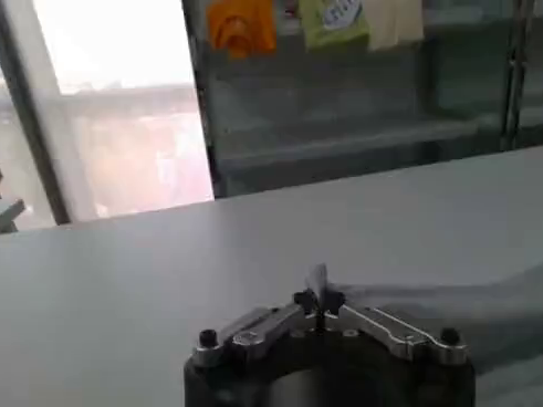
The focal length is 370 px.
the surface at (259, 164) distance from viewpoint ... 113 cm
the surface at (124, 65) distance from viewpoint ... 152 cm
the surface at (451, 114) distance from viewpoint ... 137 cm
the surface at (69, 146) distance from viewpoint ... 160 cm
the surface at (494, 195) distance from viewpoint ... 48 cm
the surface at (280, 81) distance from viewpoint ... 143 cm
